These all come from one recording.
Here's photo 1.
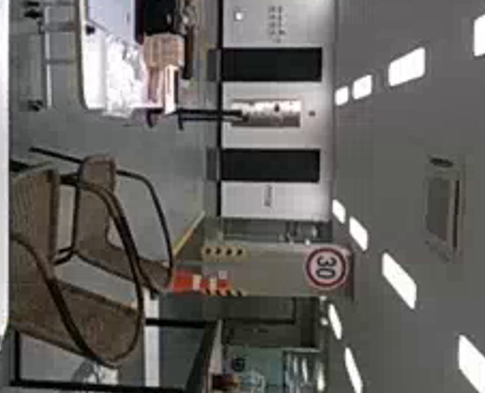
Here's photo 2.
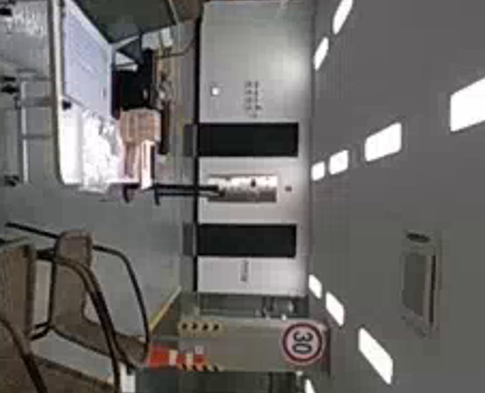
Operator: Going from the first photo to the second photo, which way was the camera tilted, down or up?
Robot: up
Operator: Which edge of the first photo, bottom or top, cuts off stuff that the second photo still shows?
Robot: top
